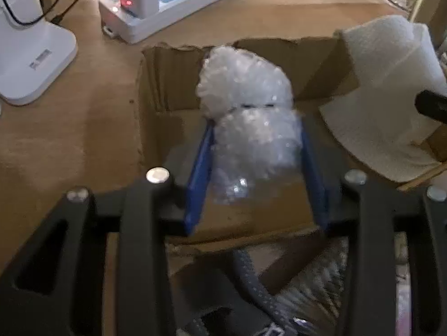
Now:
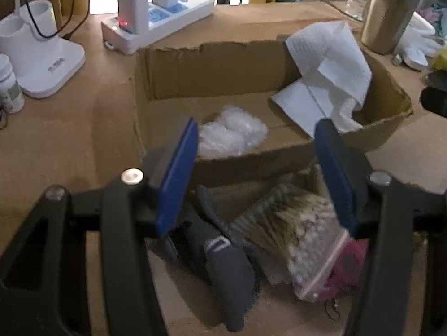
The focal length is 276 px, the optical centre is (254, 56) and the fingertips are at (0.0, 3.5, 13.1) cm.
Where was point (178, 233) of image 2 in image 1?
[214, 317]
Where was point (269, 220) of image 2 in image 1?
[332, 297]
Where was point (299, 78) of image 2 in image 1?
[358, 87]
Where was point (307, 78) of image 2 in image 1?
[368, 89]
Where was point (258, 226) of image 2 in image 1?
[316, 304]
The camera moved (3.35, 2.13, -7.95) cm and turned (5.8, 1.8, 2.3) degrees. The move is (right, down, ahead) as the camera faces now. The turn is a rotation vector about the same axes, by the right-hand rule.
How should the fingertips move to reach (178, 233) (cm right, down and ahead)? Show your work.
Match in image 1: (214, 317)
Lens distortion: too large to triangulate
Depth ≈ 15.7 cm
Right of the camera ≈ -5.2 cm
Down from the camera ≈ 12.2 cm
From the fingertips = (right, down, depth) - fingertips = (-5.2, 12.2, 15.7) - (0.0, 3.5, 13.1) = (-5.2, 8.7, 2.6) cm
Between the fingers? no
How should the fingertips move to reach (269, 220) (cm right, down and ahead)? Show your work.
Match in image 1: (332, 297)
Lens distortion: too large to triangulate
Depth ≈ 16.9 cm
Right of the camera ≈ 1.1 cm
Down from the camera ≈ 11.5 cm
From the fingertips = (right, down, depth) - fingertips = (1.1, 11.5, 16.9) - (0.0, 3.5, 13.1) = (1.1, 8.0, 3.8) cm
Between the fingers? no
